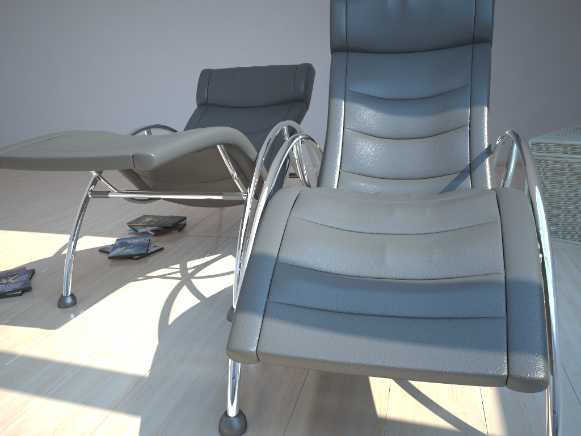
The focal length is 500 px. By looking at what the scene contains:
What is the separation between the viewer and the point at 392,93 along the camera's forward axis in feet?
7.36

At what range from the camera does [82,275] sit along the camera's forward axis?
2.44 meters

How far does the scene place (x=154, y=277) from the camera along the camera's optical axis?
2.37m

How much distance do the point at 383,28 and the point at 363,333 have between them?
171 cm

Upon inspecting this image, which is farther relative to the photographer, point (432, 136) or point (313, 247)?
point (432, 136)

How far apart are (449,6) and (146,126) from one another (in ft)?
5.23

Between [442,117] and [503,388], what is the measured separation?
3.74 ft

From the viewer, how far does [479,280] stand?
1.09 meters

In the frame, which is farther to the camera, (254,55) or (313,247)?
(254,55)

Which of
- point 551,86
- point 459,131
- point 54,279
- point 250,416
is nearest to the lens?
point 250,416

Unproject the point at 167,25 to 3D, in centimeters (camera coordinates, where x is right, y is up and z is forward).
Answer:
(-123, 192, 504)

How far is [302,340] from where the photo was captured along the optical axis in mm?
1039

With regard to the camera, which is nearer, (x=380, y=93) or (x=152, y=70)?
(x=380, y=93)

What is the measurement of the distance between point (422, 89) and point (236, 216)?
1.57 metres

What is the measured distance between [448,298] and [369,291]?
169 mm

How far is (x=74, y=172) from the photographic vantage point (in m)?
5.40

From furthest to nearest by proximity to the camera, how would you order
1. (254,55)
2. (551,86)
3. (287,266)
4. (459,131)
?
(254,55) → (551,86) → (459,131) → (287,266)

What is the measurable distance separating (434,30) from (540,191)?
1.19 meters

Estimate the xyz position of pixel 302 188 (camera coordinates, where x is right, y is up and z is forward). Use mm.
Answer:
(36, 93, 1570)

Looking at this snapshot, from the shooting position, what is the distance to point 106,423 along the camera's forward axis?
136 centimetres

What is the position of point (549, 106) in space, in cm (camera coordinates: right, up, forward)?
(225, 97, 438)

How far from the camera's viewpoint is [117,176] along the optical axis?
504 centimetres

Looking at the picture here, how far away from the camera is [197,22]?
4.95 m
